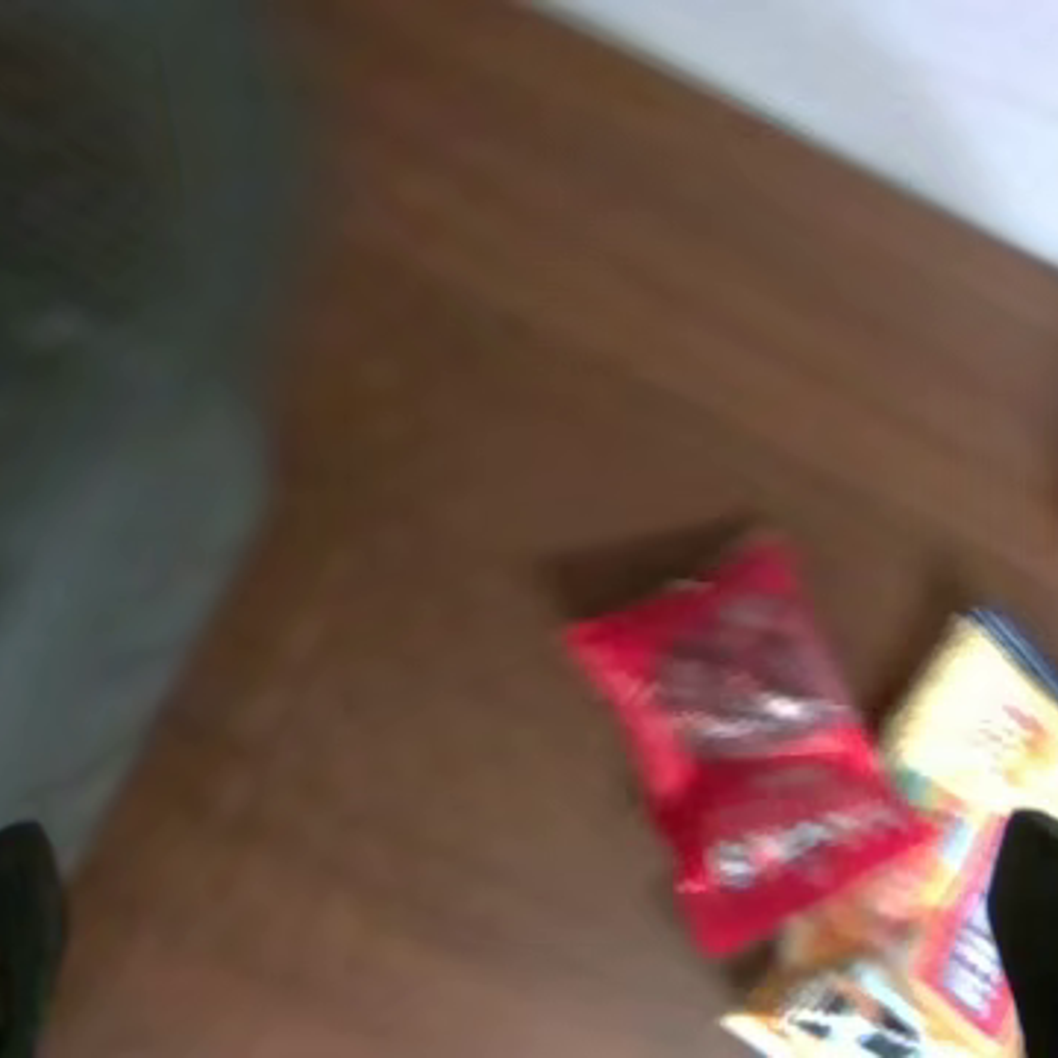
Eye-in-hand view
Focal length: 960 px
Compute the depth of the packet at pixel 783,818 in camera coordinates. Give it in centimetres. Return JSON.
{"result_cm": 40.4}
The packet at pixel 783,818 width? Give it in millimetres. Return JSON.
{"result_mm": 98}
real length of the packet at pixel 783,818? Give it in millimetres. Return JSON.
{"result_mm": 144}
